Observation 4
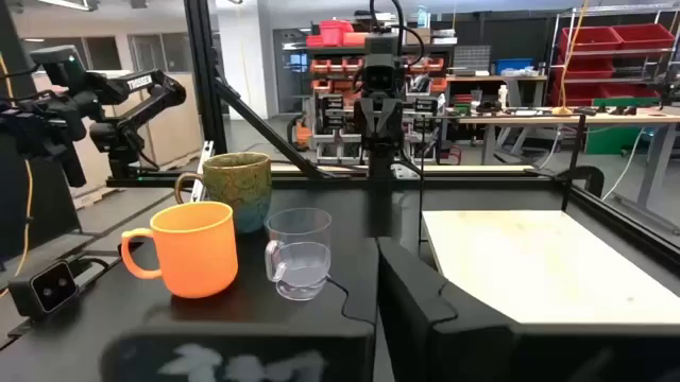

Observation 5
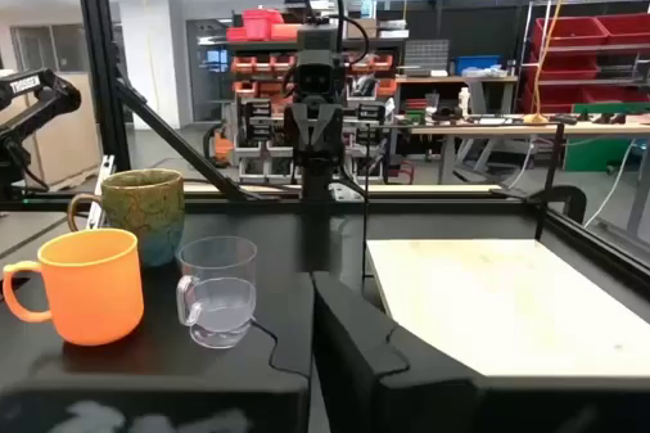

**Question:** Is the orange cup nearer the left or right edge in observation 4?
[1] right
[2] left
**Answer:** 2

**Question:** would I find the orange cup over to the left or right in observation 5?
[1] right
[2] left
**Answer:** 2

